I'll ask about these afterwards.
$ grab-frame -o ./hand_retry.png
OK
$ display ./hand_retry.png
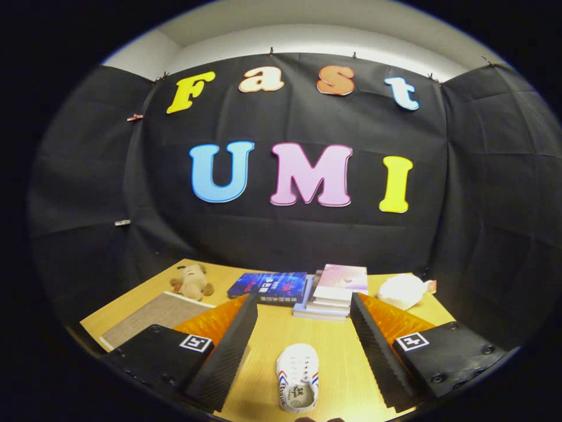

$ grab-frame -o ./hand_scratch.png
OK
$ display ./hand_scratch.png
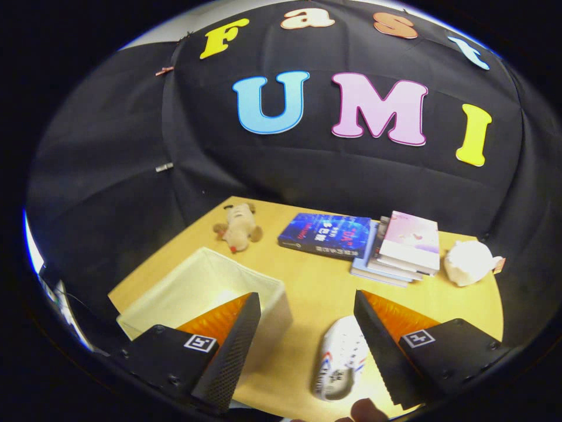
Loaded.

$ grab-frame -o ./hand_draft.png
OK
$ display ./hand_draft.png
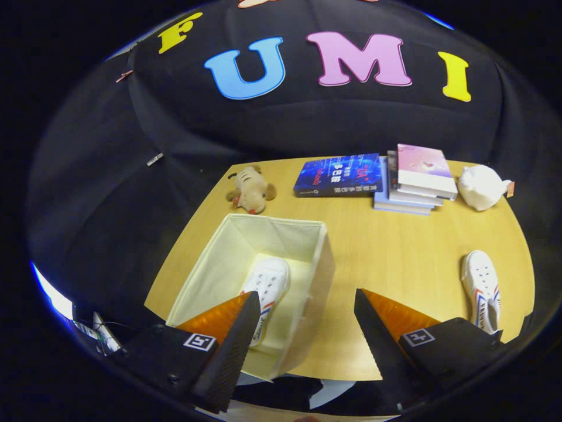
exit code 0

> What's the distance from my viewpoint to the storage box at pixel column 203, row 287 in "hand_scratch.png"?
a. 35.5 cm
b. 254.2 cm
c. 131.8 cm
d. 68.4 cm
a
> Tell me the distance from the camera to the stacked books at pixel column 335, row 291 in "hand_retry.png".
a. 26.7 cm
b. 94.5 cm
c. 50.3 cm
c
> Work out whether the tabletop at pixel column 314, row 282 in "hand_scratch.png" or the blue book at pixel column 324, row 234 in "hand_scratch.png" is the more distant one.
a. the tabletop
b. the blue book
b
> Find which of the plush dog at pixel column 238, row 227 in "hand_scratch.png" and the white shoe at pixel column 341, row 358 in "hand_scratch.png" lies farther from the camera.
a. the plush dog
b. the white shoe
a
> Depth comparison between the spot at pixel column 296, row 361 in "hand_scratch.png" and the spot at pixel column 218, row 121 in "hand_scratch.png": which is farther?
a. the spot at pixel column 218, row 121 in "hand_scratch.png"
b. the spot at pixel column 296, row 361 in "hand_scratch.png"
a
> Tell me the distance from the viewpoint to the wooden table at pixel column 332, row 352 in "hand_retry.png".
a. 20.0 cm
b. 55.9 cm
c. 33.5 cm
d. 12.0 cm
c
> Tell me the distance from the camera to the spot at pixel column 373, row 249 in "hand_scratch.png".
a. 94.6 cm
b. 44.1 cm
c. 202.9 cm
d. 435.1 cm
b
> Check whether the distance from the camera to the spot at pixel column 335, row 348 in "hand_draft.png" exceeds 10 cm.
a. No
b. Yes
b
